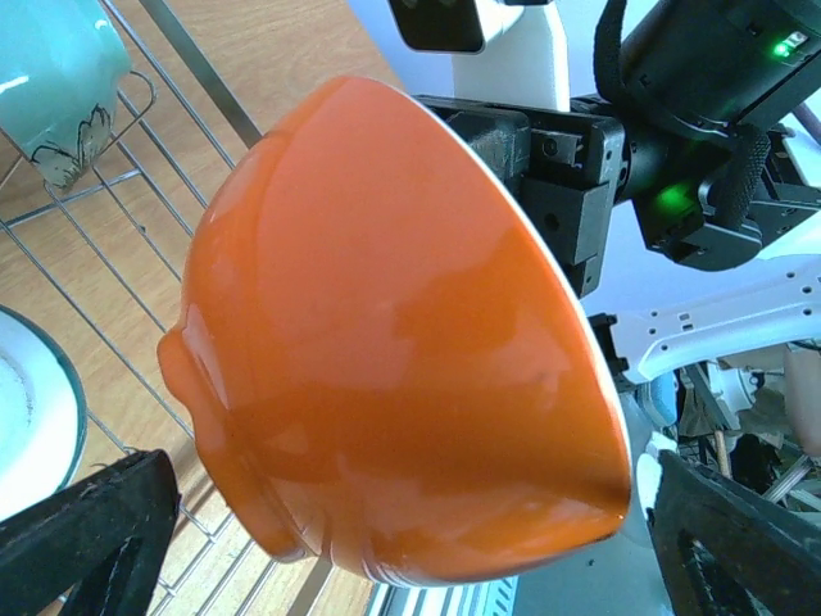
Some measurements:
Operator: To center the orange bowl seen at <380, 356> on the gripper's axis, what sideways and vertical motion is required?
A) left: 5mm / up: 32mm B) left: 5mm / down: 32mm
Robot: A)
